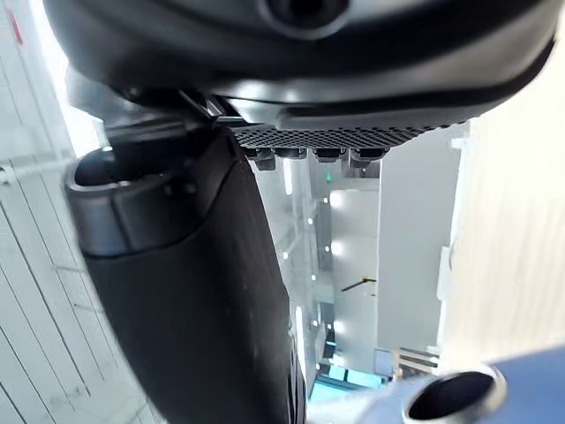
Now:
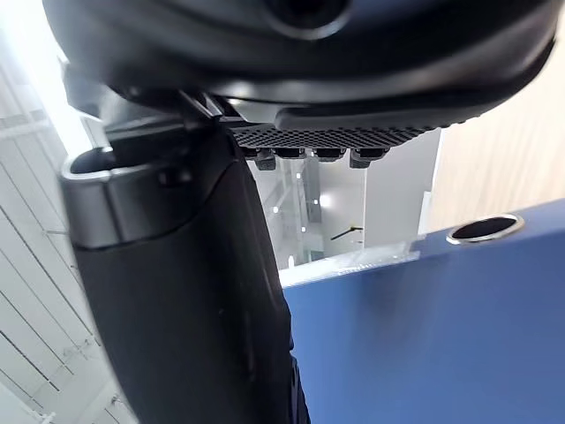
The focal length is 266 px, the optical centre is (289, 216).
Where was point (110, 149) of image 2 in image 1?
on the gripper
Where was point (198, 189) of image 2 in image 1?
on the gripper
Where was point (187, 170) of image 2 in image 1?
on the gripper
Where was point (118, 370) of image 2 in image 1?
on the gripper
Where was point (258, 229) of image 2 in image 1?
on the gripper
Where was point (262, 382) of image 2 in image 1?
on the gripper
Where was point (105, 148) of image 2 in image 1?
on the gripper
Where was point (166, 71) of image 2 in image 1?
on the gripper
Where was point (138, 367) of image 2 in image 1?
on the gripper
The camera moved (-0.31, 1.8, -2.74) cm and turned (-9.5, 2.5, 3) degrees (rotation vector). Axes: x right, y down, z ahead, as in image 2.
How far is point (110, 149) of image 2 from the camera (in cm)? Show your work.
Same point in image 1: it moves with the camera, so can't triangulate
Depth ≈ 4.8 cm
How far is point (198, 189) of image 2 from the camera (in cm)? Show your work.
Same point in image 1: it moves with the camera, so can't triangulate
Depth ≈ 4.7 cm
